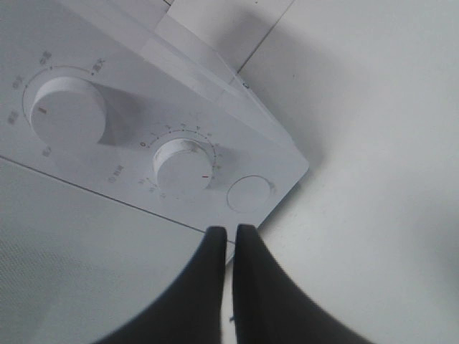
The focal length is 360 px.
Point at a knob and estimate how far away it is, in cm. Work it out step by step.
Pixel: (67, 114)
Edge pixels: (64, 149), (72, 78)
Span in the image = √((72 - 64)² + (149 - 78)²) = 71 px
True span ≈ 3.9 cm
Distance from the camera = focal length × true span / span in the image = 360 × 3.9 / 71 = 19.8 cm
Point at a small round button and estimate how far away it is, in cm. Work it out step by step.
Pixel: (247, 195)
Edge pixels: (233, 209), (264, 178)
Span in the image = √((264 - 233)² + (209 - 178)²) = 44 px
True span ≈ 3.4 cm
Distance from the camera = focal length × true span / span in the image = 360 × 3.4 / 44 = 27.8 cm
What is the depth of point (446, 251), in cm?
17.9
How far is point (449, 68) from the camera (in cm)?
22.8
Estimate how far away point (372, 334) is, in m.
0.188
